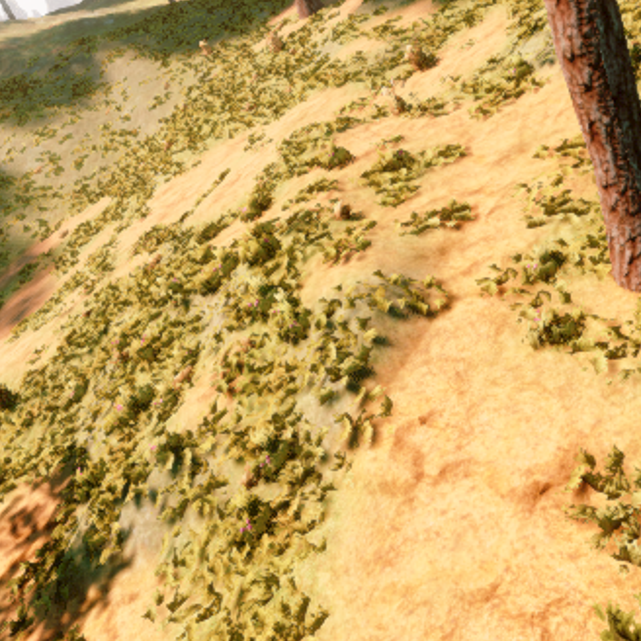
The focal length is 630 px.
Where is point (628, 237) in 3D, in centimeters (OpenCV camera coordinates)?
(333, -93, 671)

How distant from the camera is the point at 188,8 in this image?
31837mm

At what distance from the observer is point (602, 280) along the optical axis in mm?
7351

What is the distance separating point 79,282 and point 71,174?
11.4 meters

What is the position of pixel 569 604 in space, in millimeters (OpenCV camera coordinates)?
(1922, 2165, 5050)

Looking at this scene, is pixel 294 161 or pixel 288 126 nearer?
pixel 294 161

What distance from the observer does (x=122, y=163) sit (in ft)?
85.6

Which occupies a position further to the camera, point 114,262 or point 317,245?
point 114,262

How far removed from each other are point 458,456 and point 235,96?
19.3 m

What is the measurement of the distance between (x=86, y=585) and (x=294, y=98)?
49.0ft

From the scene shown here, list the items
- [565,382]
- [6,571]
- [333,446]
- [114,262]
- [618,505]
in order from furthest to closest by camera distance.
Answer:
[114,262] > [6,571] > [333,446] > [565,382] > [618,505]

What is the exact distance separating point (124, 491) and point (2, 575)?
2972 millimetres

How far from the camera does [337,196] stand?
1167cm

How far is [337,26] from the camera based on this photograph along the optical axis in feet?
69.7

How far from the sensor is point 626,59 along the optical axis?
5.70m

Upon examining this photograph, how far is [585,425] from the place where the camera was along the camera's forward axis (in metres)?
6.07

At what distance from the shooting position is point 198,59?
92.6 feet

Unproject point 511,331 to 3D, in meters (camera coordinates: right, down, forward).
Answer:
(2.28, 0.10, 7.52)

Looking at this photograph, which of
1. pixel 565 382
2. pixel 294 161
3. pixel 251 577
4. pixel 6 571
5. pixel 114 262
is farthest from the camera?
pixel 114 262

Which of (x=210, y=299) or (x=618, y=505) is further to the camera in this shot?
(x=210, y=299)

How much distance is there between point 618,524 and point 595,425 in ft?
3.33

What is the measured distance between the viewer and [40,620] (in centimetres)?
896

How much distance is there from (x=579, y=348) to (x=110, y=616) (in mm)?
6507
